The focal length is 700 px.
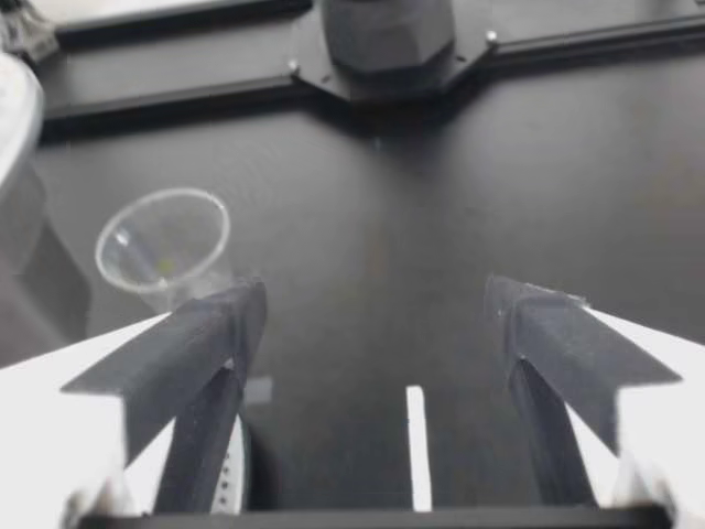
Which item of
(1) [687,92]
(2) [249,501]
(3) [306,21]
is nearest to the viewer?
(2) [249,501]

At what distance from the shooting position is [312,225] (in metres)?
0.568

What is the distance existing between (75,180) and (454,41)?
374mm

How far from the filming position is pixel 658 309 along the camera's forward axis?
1.567 feet

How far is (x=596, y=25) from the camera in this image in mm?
673

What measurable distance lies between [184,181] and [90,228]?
0.292 feet

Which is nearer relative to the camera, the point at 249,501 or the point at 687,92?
the point at 249,501

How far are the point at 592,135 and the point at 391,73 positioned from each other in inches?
7.34

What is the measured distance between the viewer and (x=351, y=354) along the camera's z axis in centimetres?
48.8

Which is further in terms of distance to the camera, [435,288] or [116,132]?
[116,132]

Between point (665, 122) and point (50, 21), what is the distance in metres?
0.660

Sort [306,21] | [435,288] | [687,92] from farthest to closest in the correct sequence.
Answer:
[306,21], [687,92], [435,288]

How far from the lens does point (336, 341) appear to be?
0.496 metres

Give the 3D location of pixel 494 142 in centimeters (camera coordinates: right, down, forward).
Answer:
(10.2, -10.1, 59.8)

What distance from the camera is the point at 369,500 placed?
16.55 inches

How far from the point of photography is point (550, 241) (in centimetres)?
52.5

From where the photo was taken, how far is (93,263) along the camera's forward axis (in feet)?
1.889

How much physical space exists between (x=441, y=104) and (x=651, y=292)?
0.855 feet

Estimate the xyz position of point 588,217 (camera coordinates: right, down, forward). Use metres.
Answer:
(0.163, -0.033, 0.534)

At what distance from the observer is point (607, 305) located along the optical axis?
0.485 metres

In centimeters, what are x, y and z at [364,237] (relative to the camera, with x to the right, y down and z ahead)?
(-0.8, -1.8, 55.2)

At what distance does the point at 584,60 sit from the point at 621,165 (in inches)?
5.55

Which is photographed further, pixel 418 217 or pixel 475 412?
pixel 418 217
